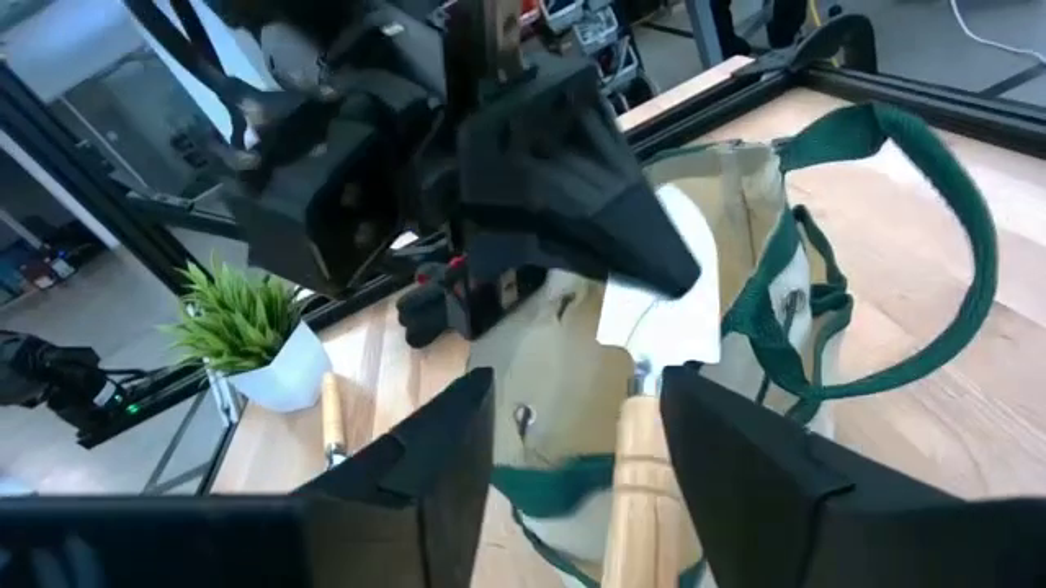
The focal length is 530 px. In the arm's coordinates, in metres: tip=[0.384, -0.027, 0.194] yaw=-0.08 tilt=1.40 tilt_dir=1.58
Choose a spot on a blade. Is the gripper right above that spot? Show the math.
Blade: at (662, 327)
Going straight down, the gripper lands at: (629, 473)
Error right in the picture ≈ 0.019 m
Error up in the picture ≈ 0.040 m
Picture right, in the arm's axes = (cos(yaw), sin(yaw)) = (cos(-0.08), sin(-0.08)) = (0.997, -0.080)
Picture up, in the arm's axes = (-sin(yaw), cos(yaw)) = (0.080, 0.997)
Move = error right × picture right + error up × picture up = 0.019 × (0.997, -0.080) + 0.040 × (0.080, 0.997) = (0.022, 0.038) m
Goal = tip + move = (0.384, -0.027) + (0.022, 0.038) = (0.406, 0.011) m
Distance to move = √(0.022² + 0.038²) = 0.044 m
Lined up (within 0.02 m)? 0.044 ≥ 0.02, so no
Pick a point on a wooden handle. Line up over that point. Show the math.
Wooden handle: at (648, 515)
Going straight down, the gripper lands at: (629, 473)
Error right in the picture ≈ 0.001 m
Error up in the picture ≈ -0.009 m
Picture right, in the arm's axes = (cos(yaw), sin(yaw)) = (cos(-0.08), sin(-0.08)) = (0.997, -0.080)
Picture up, in the arm's axes = (-sin(yaw), cos(yaw)) = (0.080, 0.997)
Move = error right × picture right + error up × picture up = 0.001 × (0.997, -0.080) + (-0.009) × (0.080, 0.997) = (0.000, -0.009) m
Goal = tip + move = (0.384, -0.027) + (0.000, -0.009) = (0.384, -0.036) m
Distance to move = √(0.000² + (-0.009)²) = 0.009 m
Lined up already (within 0.02 m)? 0.009 < 0.02, so yes
